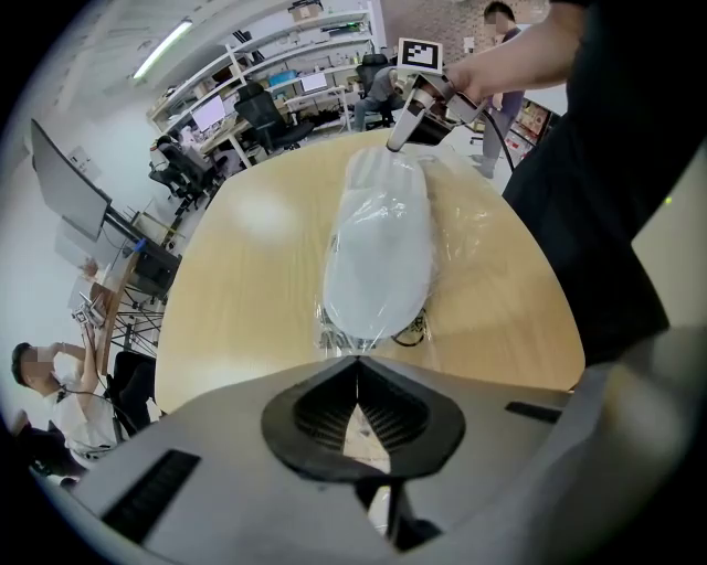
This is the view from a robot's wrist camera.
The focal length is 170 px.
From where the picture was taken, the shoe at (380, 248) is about 6 in away.
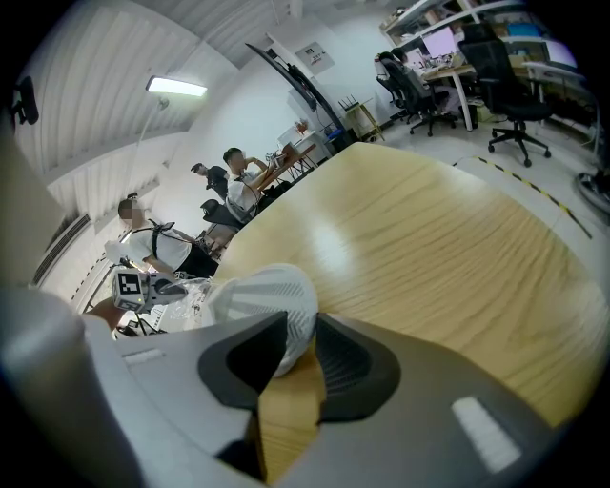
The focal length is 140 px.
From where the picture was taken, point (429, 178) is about 5 in away.
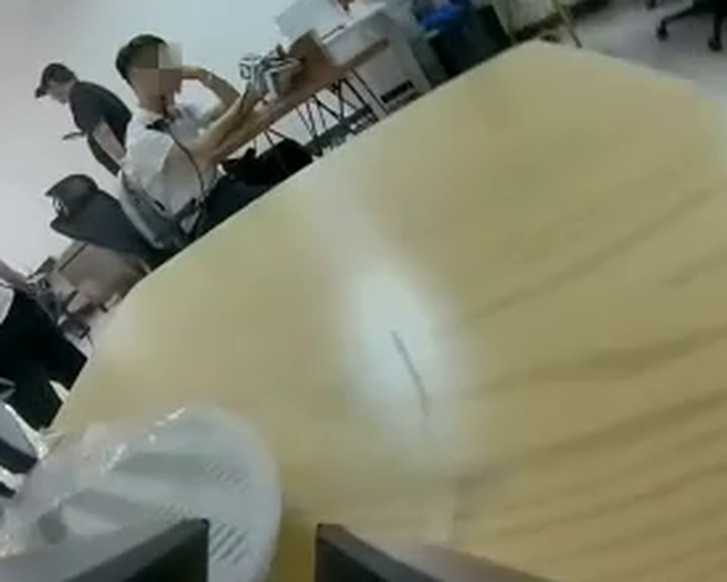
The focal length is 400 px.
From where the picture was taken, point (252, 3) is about 101 in away.
